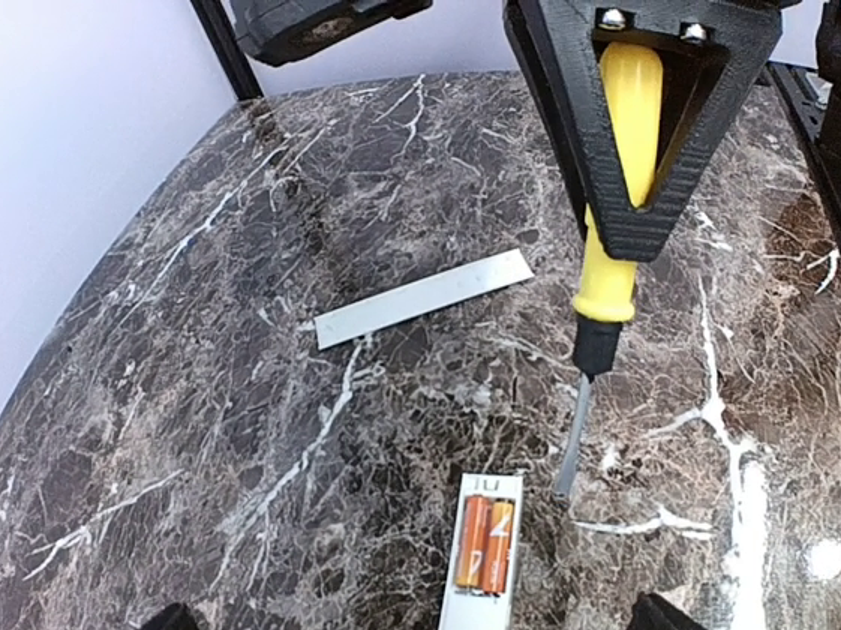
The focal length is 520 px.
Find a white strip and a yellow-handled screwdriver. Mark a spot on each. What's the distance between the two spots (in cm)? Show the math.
White strip: at (462, 284), depth ≈ 34.0 cm
Yellow-handled screwdriver: at (631, 68), depth ≈ 11.0 cm
Difference across the image ≈ 3.2 cm
Depth difference = 34.0 - 11.0 = 23.0 cm
Distance = √(difference across the image² + depth difference²) = √(3.2² + 23.0²) = 23.2 cm
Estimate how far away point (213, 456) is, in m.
0.314
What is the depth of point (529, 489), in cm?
25.3
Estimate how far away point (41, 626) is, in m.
0.267
